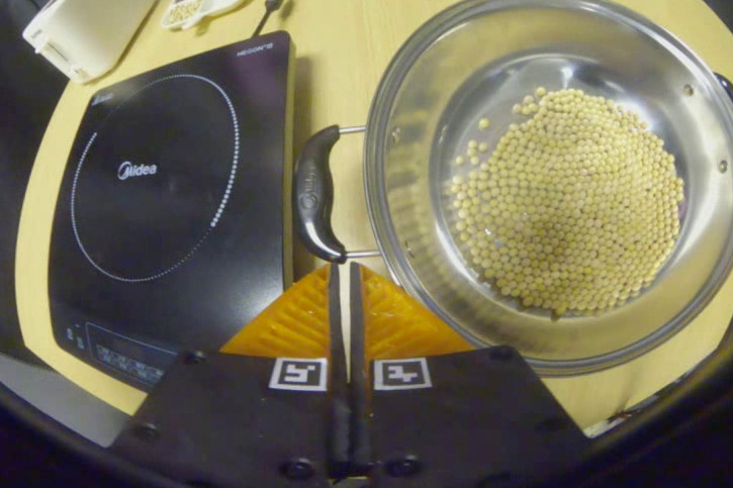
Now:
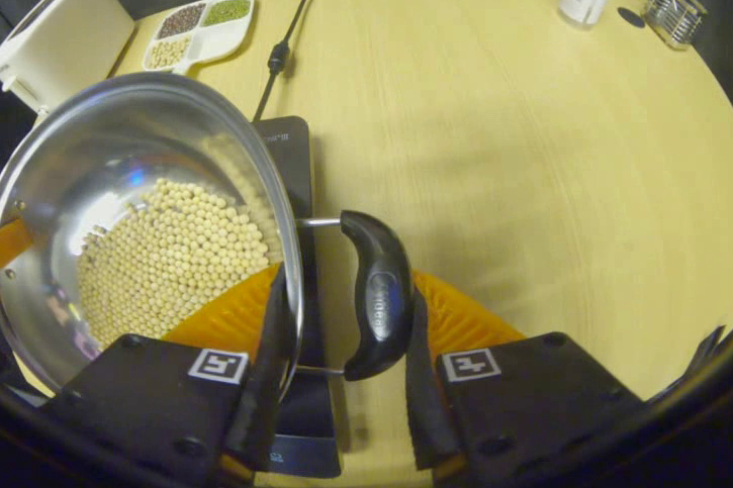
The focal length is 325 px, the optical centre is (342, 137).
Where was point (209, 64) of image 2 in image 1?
[218, 16]
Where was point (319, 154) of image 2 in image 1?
[304, 70]
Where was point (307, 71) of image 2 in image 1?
[303, 12]
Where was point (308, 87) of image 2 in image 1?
[303, 23]
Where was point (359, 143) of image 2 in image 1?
[344, 62]
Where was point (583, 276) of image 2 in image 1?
[580, 183]
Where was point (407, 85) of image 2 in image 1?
[391, 15]
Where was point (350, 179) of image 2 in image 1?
[334, 90]
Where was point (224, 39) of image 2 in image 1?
out of view
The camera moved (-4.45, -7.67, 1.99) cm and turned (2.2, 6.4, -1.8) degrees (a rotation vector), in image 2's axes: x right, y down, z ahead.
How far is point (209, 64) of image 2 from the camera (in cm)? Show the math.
Match in image 1: (218, 16)
Lens distortion: too large to triangulate
Depth by eye ≈ 35.8 cm
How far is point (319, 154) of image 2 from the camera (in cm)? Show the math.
Match in image 1: (304, 70)
Lens distortion: too large to triangulate
Depth by eye ≈ 28.4 cm
